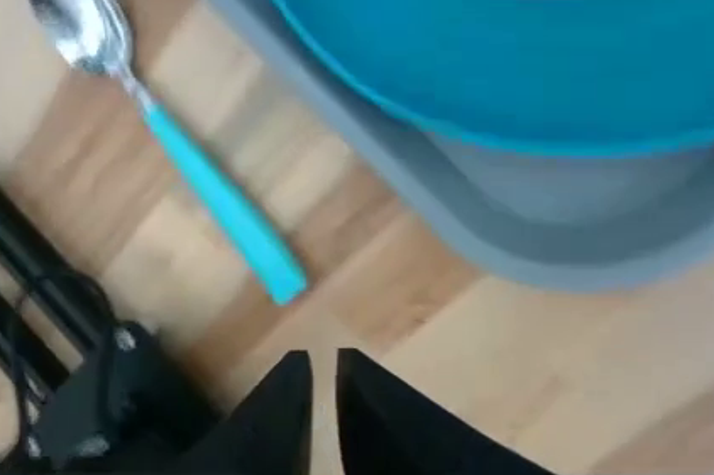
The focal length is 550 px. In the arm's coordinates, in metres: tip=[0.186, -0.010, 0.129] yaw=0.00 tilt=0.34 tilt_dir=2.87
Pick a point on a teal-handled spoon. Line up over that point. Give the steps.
Teal-handled spoon: at (188, 156)
Going straight down, the gripper lands at: (407, 242)
Offset right in the image ≈ -0.101 m
Offset up in the image ≈ 0.038 m
Image right, in the arm's axes = (cos(yaw), sin(yaw)) = (cos(0.00), sin(0.00)) = (1.000, 0.000)
Image up, in the arm's axes = (-sin(yaw), cos(yaw)) = (0.000, 1.000)
Move = offset right × image right + offset up × image up = -0.101 × (1.000, 0.000) + 0.038 × (0.000, 1.000) = (-0.101, 0.038) m
Goal = tip + move = (0.186, -0.010) + (-0.101, 0.038) = (0.085, 0.028) m
Distance to move = √((-0.101)² + 0.038²) = 0.108 m
Lined up already (within 0.02 m)? 0.108 ≥ 0.02, so no
